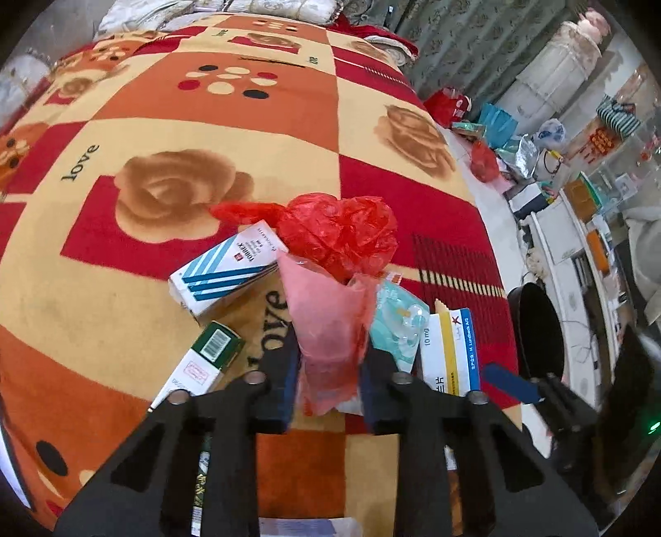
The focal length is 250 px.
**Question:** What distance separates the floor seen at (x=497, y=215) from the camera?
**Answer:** 54.3 in

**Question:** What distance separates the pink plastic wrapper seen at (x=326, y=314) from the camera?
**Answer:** 3.8 in

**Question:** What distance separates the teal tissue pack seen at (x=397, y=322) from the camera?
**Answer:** 5.6 in

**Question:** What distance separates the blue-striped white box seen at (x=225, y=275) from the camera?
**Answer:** 5.3 in

